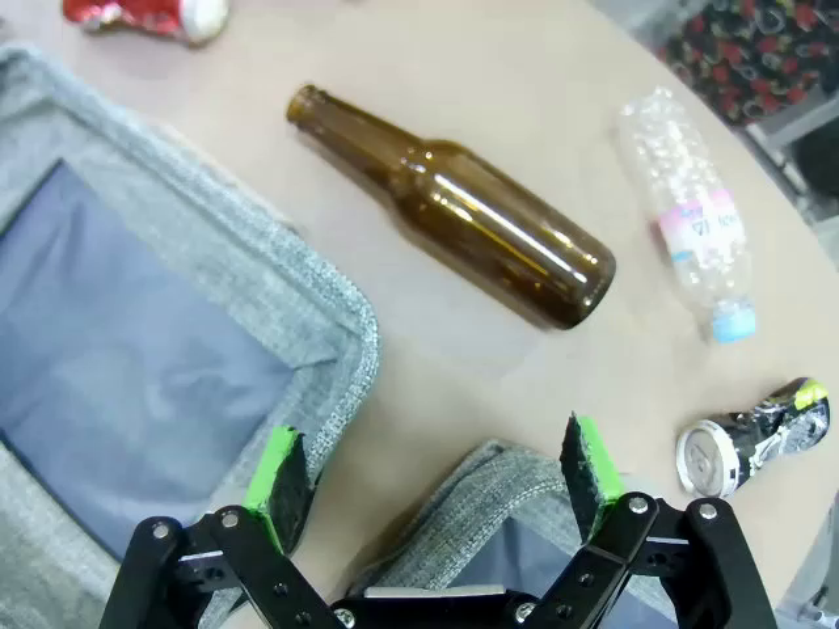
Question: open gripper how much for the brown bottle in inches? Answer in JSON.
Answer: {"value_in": 1.9}

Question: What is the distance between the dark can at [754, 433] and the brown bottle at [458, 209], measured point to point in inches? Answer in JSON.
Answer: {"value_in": 9.1}

